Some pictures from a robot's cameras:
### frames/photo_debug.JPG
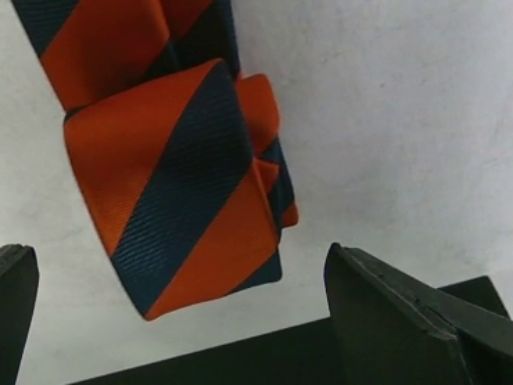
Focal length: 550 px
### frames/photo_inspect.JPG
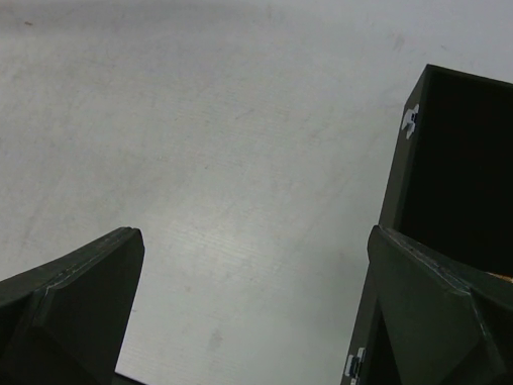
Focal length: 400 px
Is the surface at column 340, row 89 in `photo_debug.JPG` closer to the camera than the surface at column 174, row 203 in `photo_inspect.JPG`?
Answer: Yes
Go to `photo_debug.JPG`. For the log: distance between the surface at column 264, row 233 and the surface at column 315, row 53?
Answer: ~52 millimeters
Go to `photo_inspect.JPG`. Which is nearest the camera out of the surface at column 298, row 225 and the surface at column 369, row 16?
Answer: The surface at column 298, row 225
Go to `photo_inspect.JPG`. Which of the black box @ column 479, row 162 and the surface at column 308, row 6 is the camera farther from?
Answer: The surface at column 308, row 6
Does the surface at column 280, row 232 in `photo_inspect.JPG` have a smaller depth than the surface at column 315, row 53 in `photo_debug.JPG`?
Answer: No
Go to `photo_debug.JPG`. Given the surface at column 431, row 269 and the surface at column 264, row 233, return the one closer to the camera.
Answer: The surface at column 264, row 233
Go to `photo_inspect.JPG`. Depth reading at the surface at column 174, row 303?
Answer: ~394 millimeters
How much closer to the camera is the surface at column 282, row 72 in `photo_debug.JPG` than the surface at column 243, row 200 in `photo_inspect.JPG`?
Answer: 272 millimeters
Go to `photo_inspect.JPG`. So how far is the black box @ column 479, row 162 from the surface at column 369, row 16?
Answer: ~241 millimeters
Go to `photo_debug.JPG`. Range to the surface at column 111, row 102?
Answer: ~120 millimeters
